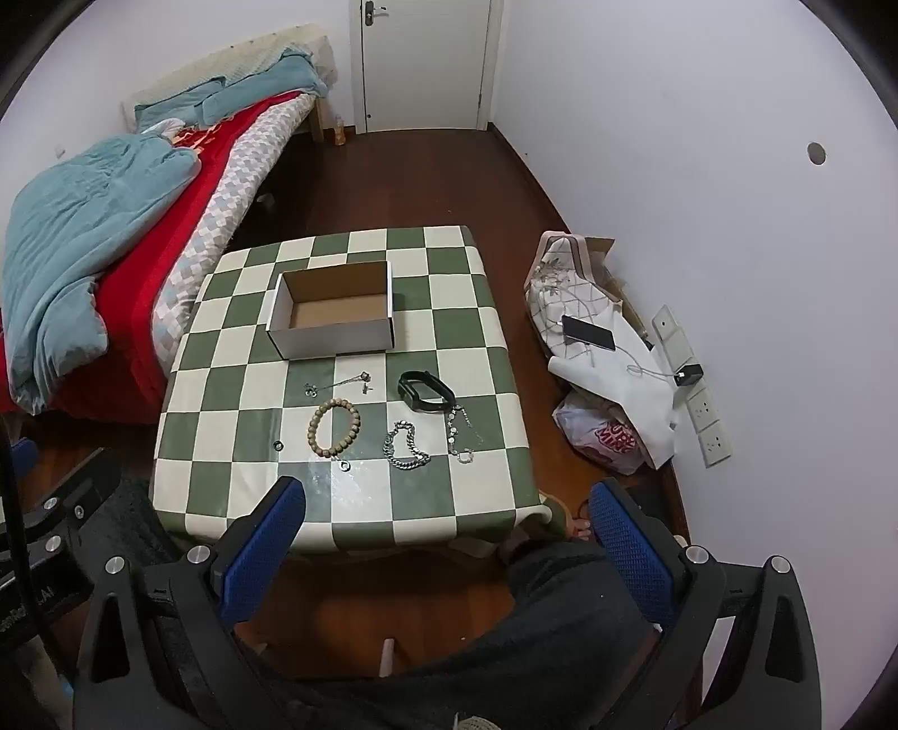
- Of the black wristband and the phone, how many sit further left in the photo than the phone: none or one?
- One
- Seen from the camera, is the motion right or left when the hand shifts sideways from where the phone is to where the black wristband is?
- Left
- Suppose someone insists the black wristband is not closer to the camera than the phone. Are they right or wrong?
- Wrong
